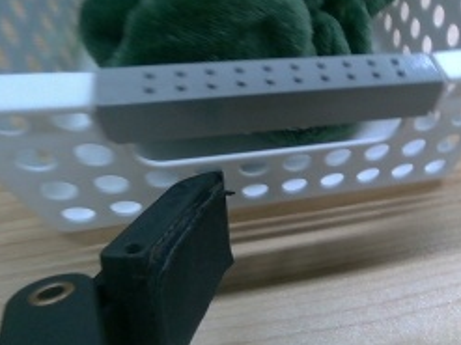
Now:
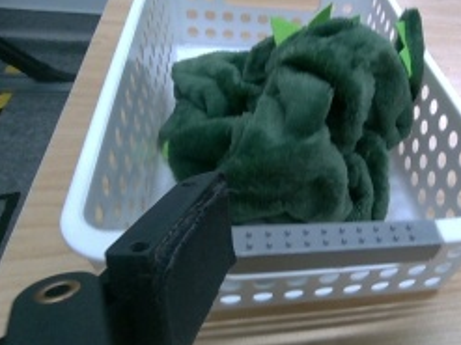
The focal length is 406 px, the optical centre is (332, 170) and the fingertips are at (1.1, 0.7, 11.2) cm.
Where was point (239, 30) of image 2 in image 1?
out of view
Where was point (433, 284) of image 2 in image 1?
[437, 170]
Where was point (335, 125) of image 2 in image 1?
out of view
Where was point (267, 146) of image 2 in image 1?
out of view
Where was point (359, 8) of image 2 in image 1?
out of view
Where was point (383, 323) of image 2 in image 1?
[376, 223]
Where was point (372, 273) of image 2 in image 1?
[354, 153]
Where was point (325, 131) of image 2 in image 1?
out of view
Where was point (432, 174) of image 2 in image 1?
[427, 40]
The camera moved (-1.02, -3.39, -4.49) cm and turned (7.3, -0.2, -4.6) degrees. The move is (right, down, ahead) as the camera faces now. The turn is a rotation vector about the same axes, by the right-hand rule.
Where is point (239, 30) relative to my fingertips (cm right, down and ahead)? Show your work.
Match in image 1: out of view, so can't triangulate
Estimated depth ≈ 33.5 cm
Right of the camera = (x - centre x) · depth / focal length = (239 - 332) · 33.5 / 406 = -7.7 cm
Down from the camera = (y - centre y) · depth / focal length = (30 - 170) · 33.5 / 406 = -11.6 cm
From the fingertips = (right, down, depth) - fingertips = (-7.7, -11.6, 33.5) - (1.1, 0.7, 11.2) = (-8.8, -12.3, 22.3) cm
Between the fingers? no
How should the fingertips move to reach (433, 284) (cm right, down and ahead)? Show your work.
Match in image 1: (437, 170)
Lens distortion: small
With the camera's turn undone = (437, 170) rotated by (-7.3, 0.2, 4.6) degrees = (437, 231)
Disparity in y = 231 - 284 = -53 px
Pixels from centre = 231 - 170 = 61 px
Depth = (focal length · move down - pixels from centre · move ahead) / disparity = (406 · (-3.39) - 61 · (-4.49)) / (-53) = (-1376.34 - (-273.89)) / (-53) = -1102.45 / (-53) = 20.8 cm
Right of the camera = (x - centre x) · depth / focal length = (433 - 332) · 20.8 / 406 = 5.2 cm
Down from the camera = (y - centre y) · depth / focal length = (284 - 170) · 20.8 / 406 = 5.8 cm
From the fingertips = (right, down, depth) - fingertips = (5.2, 5.8, 20.8) - (1.1, 0.7, 11.2) = (4.1, 5.1, 9.6) cm
Between the fingers? no
